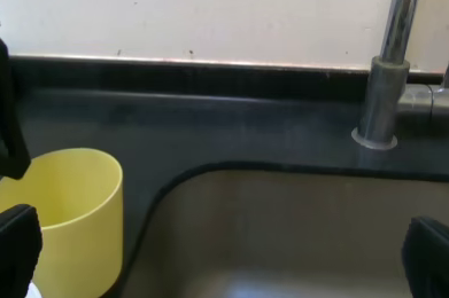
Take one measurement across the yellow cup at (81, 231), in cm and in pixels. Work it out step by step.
Physical span ≈ 9.6 cm
Endpoints: (36, 159), (113, 281)
Apparent span = sqrt((113 - 36)^2 + (281 - 159)^2) = 144 px
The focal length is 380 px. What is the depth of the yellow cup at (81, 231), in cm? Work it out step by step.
Depth = focal length * physical span / apparent span = 380 * 9.6 / 144 = 25.3 cm
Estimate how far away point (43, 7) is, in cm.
49.4
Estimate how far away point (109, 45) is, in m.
0.509
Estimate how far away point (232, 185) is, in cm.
38.9
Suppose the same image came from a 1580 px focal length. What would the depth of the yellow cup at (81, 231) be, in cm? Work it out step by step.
Depth = focal length * physical span / apparent span = 1580 * 9.6 / 144 = 105.3 cm
